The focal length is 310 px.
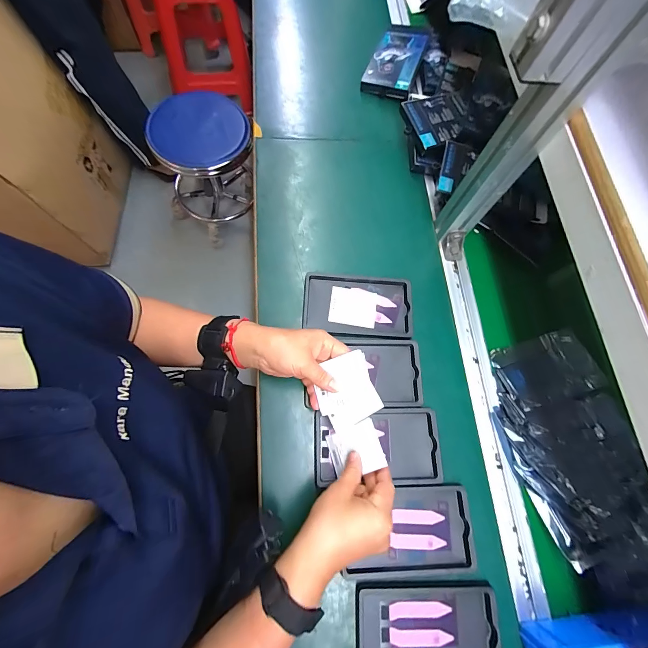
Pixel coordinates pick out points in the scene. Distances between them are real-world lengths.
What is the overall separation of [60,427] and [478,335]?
1.598ft

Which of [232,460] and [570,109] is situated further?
[232,460]

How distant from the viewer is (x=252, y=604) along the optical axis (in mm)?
284

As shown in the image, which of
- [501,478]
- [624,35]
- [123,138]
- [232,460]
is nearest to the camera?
[624,35]

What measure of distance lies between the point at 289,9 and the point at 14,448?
2.773 feet

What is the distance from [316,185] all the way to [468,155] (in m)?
0.25

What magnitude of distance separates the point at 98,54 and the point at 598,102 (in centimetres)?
117.6

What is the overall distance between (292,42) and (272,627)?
88.3cm

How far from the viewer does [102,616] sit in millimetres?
191

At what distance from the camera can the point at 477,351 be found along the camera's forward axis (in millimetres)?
469

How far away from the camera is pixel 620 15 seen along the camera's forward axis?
23.3cm

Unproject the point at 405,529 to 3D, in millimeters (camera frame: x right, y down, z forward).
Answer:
(100, 254, 384)

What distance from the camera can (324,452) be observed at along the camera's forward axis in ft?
1.32

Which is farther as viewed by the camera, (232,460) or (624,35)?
(232,460)

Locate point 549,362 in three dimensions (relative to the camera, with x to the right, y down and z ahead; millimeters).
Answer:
(327, 56, 453)

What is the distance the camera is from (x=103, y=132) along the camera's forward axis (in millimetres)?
1067

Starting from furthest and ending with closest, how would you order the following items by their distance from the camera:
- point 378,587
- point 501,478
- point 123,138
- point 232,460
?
point 123,138
point 232,460
point 501,478
point 378,587

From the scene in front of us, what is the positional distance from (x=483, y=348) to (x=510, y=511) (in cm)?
21.8

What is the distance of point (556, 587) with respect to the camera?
393 millimetres

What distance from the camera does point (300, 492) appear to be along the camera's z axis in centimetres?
38.4

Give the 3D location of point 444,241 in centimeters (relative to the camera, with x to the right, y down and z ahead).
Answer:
(19.5, -13.3, 50.5)

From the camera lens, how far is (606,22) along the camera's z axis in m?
0.24

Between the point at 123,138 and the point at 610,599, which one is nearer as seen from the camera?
the point at 610,599
